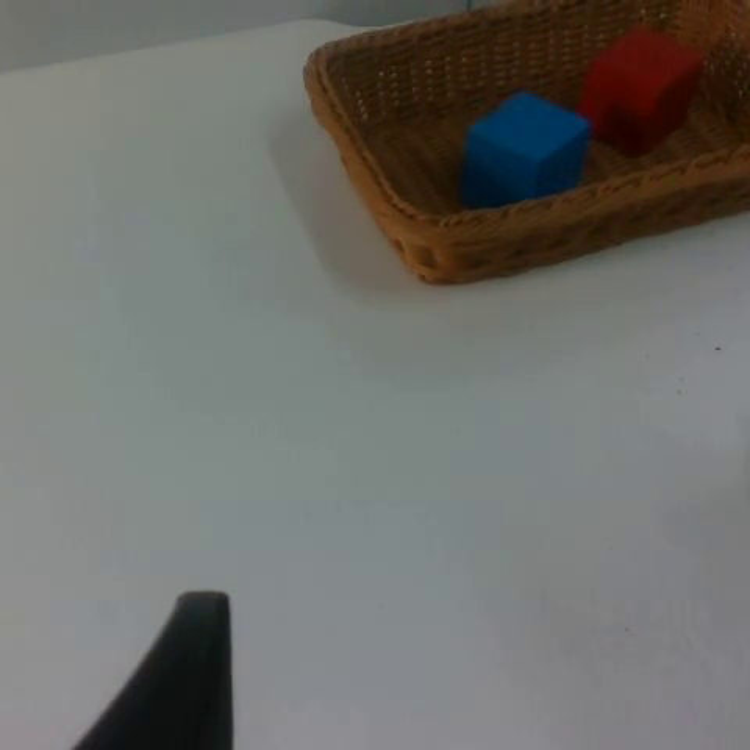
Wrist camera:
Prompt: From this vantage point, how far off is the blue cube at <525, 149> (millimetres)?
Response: 522 mm

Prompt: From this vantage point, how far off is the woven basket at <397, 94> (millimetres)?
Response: 619 mm

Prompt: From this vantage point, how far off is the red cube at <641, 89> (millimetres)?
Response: 560 mm

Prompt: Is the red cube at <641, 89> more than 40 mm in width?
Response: yes

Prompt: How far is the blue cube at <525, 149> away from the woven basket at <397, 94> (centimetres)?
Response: 12.6 cm

